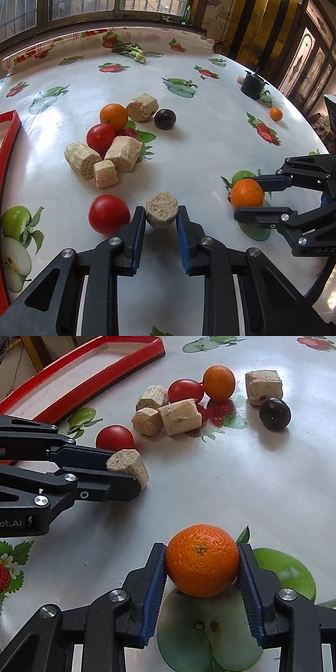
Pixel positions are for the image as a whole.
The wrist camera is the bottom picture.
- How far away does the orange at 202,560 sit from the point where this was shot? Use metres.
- 0.101 m
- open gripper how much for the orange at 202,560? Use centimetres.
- 3.4 cm
